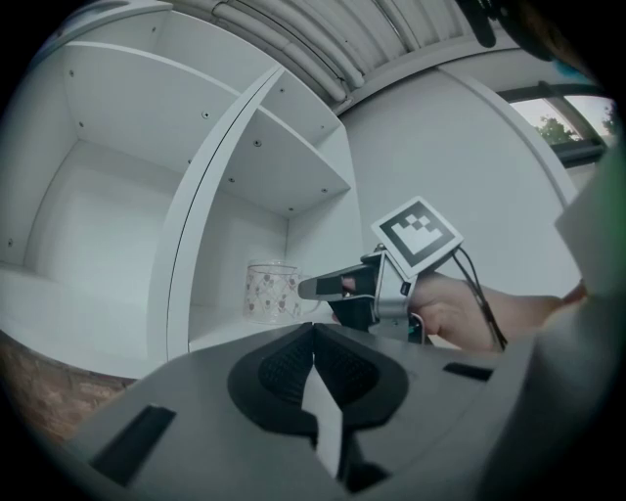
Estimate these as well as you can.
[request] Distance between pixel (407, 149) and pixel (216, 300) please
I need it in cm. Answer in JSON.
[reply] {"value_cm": 101.2}
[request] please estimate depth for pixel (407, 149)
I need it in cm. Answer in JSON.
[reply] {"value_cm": 60.8}
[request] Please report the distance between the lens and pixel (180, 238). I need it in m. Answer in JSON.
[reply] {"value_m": 0.088}
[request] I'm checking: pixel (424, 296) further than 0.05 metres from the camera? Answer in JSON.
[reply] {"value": true}
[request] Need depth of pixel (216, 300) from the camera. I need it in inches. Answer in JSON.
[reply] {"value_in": 11.4}
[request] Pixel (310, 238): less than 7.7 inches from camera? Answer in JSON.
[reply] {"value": false}
